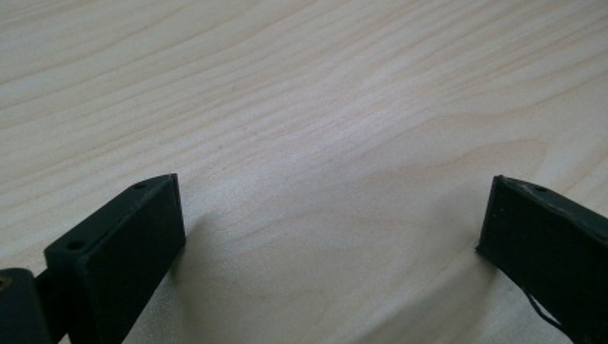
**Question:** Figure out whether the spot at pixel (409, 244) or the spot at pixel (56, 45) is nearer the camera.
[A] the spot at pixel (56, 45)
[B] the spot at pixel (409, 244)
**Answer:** [B]

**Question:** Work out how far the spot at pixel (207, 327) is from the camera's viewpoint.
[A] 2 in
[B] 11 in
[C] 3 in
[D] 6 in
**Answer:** [C]

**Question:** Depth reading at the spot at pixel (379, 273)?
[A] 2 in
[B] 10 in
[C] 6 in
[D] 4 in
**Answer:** [D]

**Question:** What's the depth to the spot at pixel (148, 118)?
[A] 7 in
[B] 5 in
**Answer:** [B]

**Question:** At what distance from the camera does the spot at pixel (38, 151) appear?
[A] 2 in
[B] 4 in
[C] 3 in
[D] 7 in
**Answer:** [B]

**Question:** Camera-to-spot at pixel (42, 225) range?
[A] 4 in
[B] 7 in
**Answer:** [A]

